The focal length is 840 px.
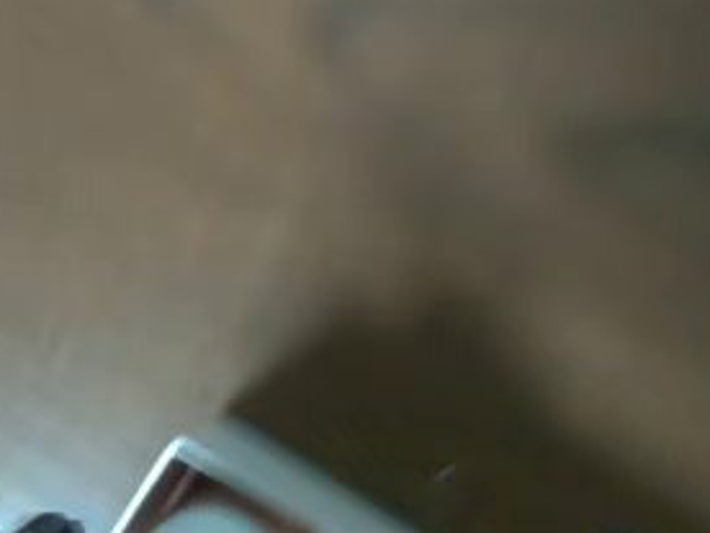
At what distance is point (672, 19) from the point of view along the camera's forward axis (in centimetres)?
31.7

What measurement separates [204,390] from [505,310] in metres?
0.112

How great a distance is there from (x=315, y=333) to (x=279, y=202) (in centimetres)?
4.9

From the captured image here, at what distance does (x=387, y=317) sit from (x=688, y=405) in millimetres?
113

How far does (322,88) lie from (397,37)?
0.111ft

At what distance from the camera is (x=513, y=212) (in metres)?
0.307

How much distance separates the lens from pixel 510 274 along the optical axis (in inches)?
11.99

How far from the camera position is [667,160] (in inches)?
12.27

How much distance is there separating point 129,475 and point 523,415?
5.57 inches

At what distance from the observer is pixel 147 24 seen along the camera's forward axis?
30.8 centimetres

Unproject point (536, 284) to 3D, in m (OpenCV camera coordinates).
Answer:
(0.065, 0.007, 0.305)

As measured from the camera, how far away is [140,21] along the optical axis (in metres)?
0.308

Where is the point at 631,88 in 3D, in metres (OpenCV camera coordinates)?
(0.102, -0.066, 0.314)

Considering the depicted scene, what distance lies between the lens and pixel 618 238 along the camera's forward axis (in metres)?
0.308

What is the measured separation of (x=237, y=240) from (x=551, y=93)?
5.02 inches

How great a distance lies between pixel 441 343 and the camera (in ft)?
0.988

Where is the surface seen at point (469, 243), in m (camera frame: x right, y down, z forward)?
(0.041, -0.008, 0.305)

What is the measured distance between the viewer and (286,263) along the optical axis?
0.301 meters
